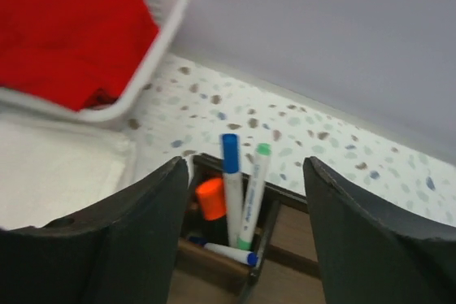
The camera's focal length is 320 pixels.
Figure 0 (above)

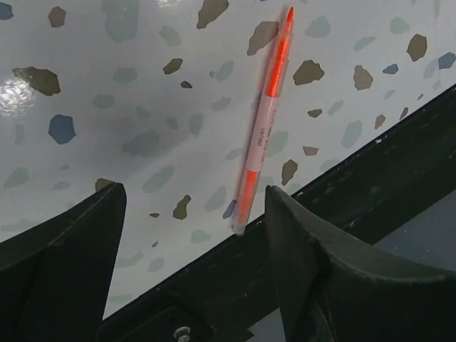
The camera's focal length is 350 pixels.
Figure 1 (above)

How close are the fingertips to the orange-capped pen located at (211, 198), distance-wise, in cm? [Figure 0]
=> 14.4 cm
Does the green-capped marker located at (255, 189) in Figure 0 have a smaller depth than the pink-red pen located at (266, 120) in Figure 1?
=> no
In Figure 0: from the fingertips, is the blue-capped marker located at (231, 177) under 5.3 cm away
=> no
